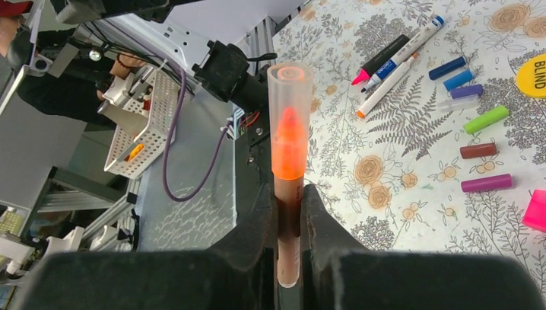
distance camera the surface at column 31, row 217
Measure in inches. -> Roughly 80.2 inches
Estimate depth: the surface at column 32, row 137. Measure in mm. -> Roughly 2175 millimeters
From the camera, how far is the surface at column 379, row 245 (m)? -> Roughly 0.349 meters
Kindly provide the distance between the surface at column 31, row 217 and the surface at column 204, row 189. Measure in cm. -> Roughly 192.2 centimeters
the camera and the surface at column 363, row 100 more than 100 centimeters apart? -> No
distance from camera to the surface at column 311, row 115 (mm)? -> Roughly 531 millimeters
